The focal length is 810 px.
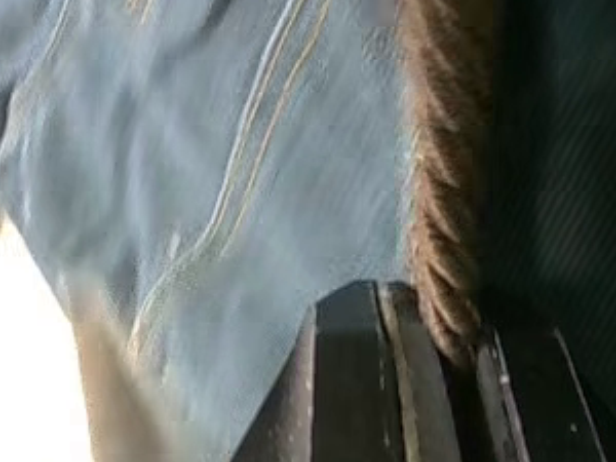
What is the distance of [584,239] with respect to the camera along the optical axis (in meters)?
0.091

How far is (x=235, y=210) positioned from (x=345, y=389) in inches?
4.17

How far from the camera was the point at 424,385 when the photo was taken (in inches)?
2.72

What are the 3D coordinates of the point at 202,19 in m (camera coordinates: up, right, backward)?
(0.044, -0.022, -0.175)

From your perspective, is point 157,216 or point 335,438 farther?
point 157,216

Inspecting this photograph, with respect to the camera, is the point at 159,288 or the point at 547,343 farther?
the point at 159,288

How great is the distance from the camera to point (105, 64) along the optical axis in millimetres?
229

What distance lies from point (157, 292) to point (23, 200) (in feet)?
0.286

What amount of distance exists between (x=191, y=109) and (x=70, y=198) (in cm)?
8.6

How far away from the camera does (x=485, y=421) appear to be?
6.8cm

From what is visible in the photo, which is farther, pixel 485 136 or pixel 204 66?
pixel 204 66

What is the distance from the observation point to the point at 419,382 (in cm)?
6.9

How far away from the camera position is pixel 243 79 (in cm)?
16.2

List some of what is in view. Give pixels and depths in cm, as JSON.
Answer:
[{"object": "woven strap", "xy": [444, 189], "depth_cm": 7.6}]

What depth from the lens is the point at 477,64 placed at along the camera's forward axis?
0.078 metres

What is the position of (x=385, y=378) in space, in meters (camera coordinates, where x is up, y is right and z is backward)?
(-0.012, 0.006, -0.068)

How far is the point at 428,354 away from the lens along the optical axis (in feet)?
0.236
